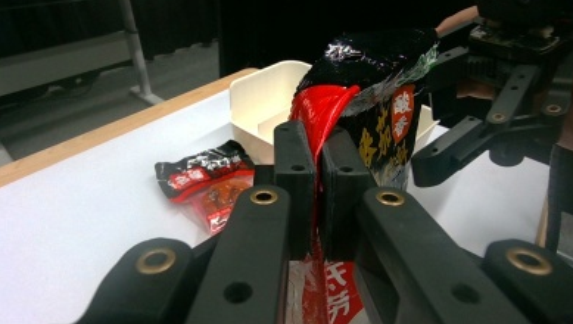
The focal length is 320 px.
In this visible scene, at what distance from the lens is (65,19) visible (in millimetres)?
1799

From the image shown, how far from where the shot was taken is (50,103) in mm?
1835

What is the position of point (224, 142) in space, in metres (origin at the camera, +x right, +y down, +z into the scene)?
(-0.090, -0.029, 0.466)

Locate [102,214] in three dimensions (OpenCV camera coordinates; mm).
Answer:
(-201, 57, 348)

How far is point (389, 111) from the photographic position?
0.133 metres

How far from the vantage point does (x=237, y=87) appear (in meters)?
0.421

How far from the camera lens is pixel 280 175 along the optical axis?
0.083 m

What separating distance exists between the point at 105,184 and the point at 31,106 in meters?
1.897

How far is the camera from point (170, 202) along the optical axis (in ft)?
1.202

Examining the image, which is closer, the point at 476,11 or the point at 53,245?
the point at 476,11

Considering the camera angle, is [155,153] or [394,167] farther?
[155,153]

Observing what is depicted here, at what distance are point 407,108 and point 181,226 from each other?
273 mm

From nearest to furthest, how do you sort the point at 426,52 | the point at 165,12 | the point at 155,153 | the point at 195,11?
the point at 426,52 < the point at 155,153 < the point at 165,12 < the point at 195,11

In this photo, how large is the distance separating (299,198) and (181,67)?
8.084 feet

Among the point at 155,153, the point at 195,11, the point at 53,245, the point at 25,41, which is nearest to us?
the point at 53,245

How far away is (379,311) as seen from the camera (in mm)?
72

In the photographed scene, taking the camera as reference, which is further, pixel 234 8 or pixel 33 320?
pixel 234 8

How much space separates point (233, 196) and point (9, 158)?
156.9 cm

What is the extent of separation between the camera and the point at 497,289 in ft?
0.164

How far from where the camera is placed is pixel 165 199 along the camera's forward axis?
37.0 cm

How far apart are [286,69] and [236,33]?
1.113m

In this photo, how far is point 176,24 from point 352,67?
258.7cm

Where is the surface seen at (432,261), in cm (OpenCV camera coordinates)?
(2.6, 1.7, 5.6)
